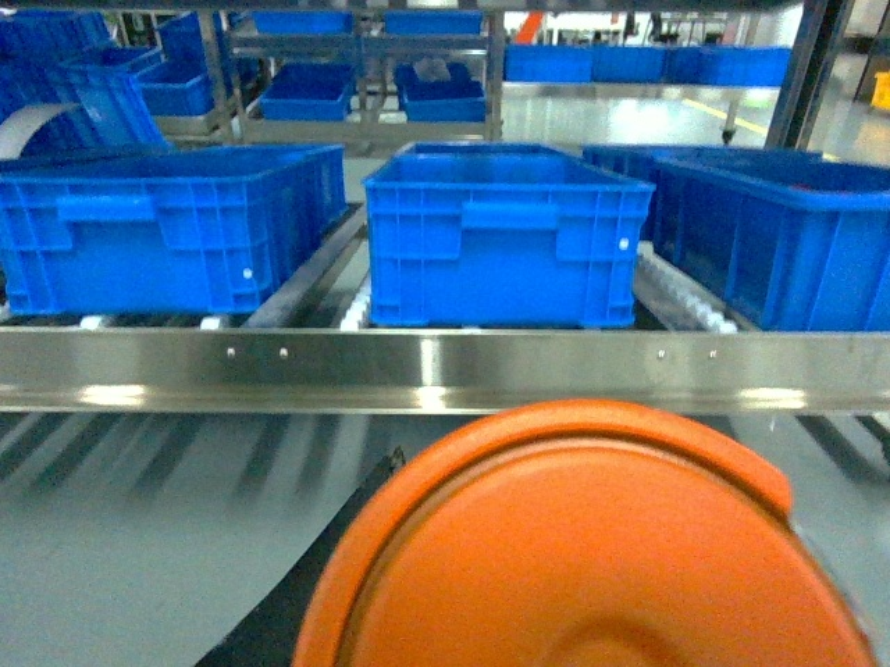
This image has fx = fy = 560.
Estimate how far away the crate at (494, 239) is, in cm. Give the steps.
Physical size ≈ 29.3 cm
Edge pixels: (370, 239), (634, 239)
Size in pixels = 634 − 370 = 264 px
Depth = focal length × physical size ÷ size in pixels = 560 × 29.3 ÷ 264 = 62.2 cm
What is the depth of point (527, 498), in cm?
8.2
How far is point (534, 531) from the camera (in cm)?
7.9
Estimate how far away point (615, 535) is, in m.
0.078
